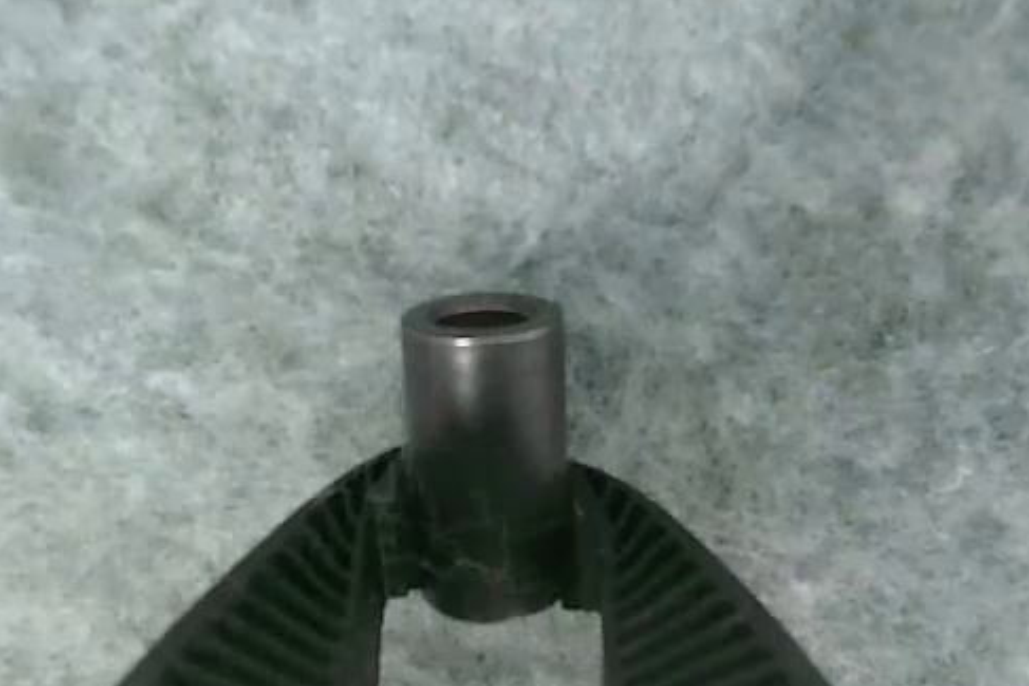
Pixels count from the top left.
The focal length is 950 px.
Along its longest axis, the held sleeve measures 4 cm.
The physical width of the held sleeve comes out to 2 cm.
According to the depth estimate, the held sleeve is 10 cm from the camera.
